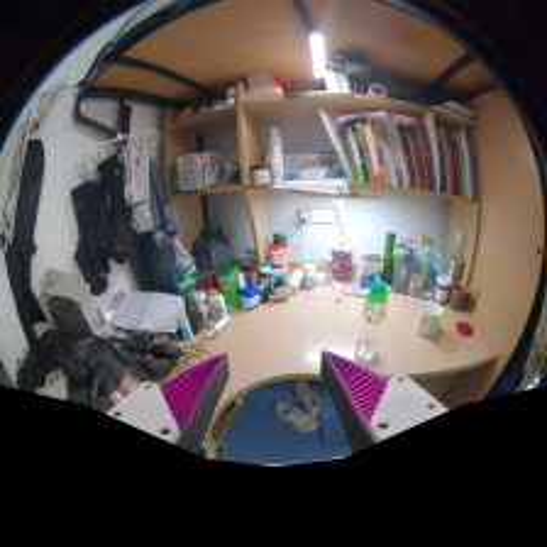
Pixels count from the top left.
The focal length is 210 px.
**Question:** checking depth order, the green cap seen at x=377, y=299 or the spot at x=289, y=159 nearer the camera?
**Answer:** the green cap seen at x=377, y=299

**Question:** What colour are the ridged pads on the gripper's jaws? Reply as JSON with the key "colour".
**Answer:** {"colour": "magenta"}

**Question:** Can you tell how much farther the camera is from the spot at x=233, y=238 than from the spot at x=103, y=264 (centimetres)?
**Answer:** 68.4 cm

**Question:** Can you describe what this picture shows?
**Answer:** A two-jawed gripper is held in front of a cluttered wooden desk with shelves above it and clothes hanging on the left.

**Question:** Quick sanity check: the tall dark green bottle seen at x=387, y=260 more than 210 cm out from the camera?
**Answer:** no

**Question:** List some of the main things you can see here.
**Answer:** Desk, shelves, books, bottles, mug, shoes, hanging clothes

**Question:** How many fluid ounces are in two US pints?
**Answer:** 32 fluid ounces

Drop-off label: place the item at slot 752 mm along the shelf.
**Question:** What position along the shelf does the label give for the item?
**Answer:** 752 mm

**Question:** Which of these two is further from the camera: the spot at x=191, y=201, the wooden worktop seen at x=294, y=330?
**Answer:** the spot at x=191, y=201

